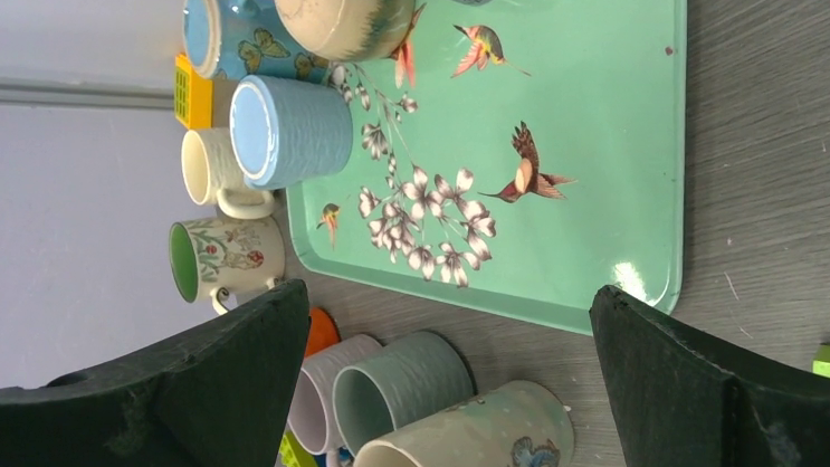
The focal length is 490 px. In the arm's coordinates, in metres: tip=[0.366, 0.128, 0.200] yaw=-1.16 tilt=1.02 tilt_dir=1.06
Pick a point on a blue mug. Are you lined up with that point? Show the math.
Blue mug: at (292, 120)
Spot straight below the gripper: (674, 237)
Error right in the image ≈ -0.310 m
Error up in the image ≈ 0.085 m
Image right, in the arm's axes = (cos(yaw), sin(yaw)) = (cos(-1.16), sin(-1.16)) = (0.399, -0.917)
Image up, in the arm's axes = (-sin(yaw), cos(yaw)) = (0.917, 0.399)
Move = error right * image right + error up * image up = -0.310 * (0.399, -0.917) + 0.085 * (0.917, 0.399) = (-0.046, 0.318) m
Target = tip + move = (0.366, 0.128) + (-0.046, 0.318) = (0.320, 0.446) m
Length of the move = sqrt((-0.046)^2 + 0.318^2) = 0.321 m
Lined up (within 0.02 m)? 0.321 >= 0.02, so no
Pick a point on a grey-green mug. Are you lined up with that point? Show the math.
Grey-green mug: at (410, 380)
Spot straight below the gripper: (674, 237)
Error right in the image ≈ -0.181 m
Error up in the image ≈ -0.126 m
Image right, in the arm's axes = (cos(yaw), sin(yaw)) = (cos(-1.16), sin(-1.16)) = (0.399, -0.917)
Image up, in the arm's axes = (-sin(yaw), cos(yaw)) = (0.917, 0.399)
Move = error right * image right + error up * image up = -0.181 * (0.399, -0.917) + (-0.126) * (0.917, 0.399) = (-0.188, 0.116) m
Target = tip + move = (0.366, 0.128) + (-0.188, 0.116) = (0.178, 0.244) m
Length of the move = sqrt((-0.188)^2 + 0.116^2) = 0.221 m
Lined up (within 0.02 m)? 0.221 >= 0.02, so no
